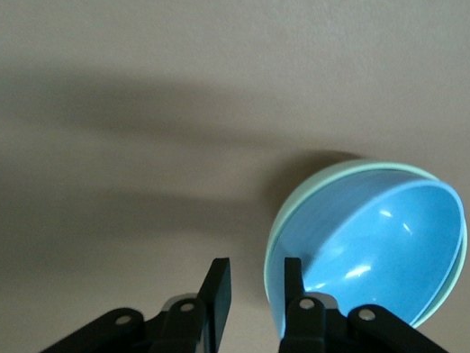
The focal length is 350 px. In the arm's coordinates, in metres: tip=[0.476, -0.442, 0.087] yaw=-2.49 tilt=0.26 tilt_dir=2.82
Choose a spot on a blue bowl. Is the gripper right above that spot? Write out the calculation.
Blue bowl: at (375, 230)
Where the gripper would land: (245, 195)
Error right in the image ≈ 0.088 m
Error up in the image ≈ -0.020 m
Image right, in the arm's axes = (cos(yaw), sin(yaw)) = (cos(-2.49), sin(-2.49)) = (-0.795, -0.606)
Image up, in the arm's axes = (-sin(yaw), cos(yaw)) = (0.606, -0.795)
Move = error right · image right + error up · image up = 0.088 · (-0.795, -0.606) + (-0.020) · (0.606, -0.795) = (-0.082, -0.037) m
Target = tip + move = (0.476, -0.442) + (-0.082, -0.037) = (0.394, -0.479) m
Length of the move = √((-0.082)² + (-0.037)²) = 0.090 m
Lined up (within 0.02 m)? 0.090 ≥ 0.02, so no
